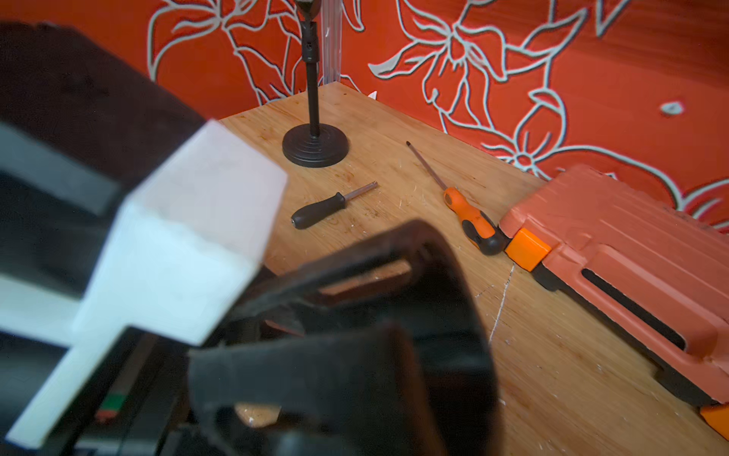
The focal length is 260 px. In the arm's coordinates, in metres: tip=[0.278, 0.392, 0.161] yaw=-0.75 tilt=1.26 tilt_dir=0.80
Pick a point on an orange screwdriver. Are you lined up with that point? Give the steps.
Orange screwdriver: at (482, 231)
Spot straight below the gripper: (347, 438)
Error right in the picture ~ 0.156 m
Error up in the picture ~ 0.183 m
Picture right, in the arm's axes = (cos(yaw), sin(yaw)) = (cos(-0.75), sin(-0.75)) = (0.732, -0.682)
Picture up, in the arm's axes = (-sin(yaw), cos(yaw)) = (0.682, 0.732)
Move = error right * picture right + error up * picture up = 0.156 * (0.732, -0.682) + 0.183 * (0.682, 0.732) = (0.239, 0.028) m
New position = tip + move = (0.278, 0.392) + (0.239, 0.028) = (0.517, 0.420) m
Distance to move = sqrt(0.239**2 + 0.028**2) = 0.241 m
Lined up (within 0.02 m)? 0.241 >= 0.02, so no
